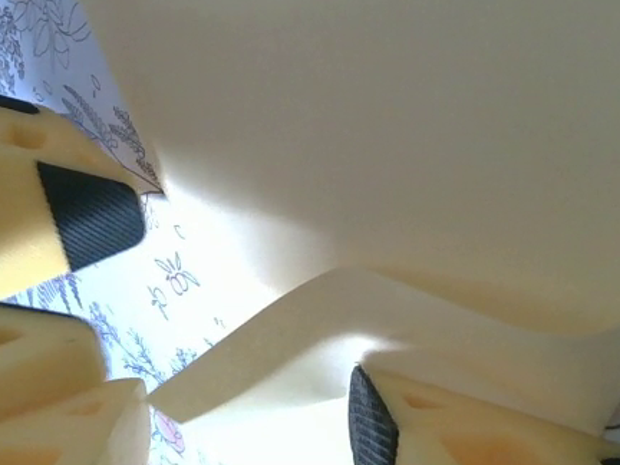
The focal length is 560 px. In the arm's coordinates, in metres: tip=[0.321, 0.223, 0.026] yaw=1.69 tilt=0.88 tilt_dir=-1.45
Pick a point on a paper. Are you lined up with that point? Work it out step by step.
Paper: at (359, 59)
Going straight down, the gripper lands at: (317, 359)
Error right in the picture ≈ 0.006 m
Error up in the picture ≈ 0.055 m
Picture right, in the arm's axes = (cos(yaw), sin(yaw)) = (cos(1.69), sin(1.69)) = (-0.119, 0.993)
Picture up, in the arm's axes = (-sin(yaw), cos(yaw)) = (-0.993, -0.119)
Move = error right * picture right + error up * picture up = 0.006 * (-0.119, 0.993) + 0.055 * (-0.993, -0.119) = (-0.055, -0.001) m
Goal = tip + move = (0.321, 0.223) + (-0.055, -0.001) = (0.266, 0.222) m
Length of the move = sqrt((-0.055)^2 + (-0.001)^2) = 0.055 m
Lined up (within 0.02 m)? 0.055 >= 0.02, so no
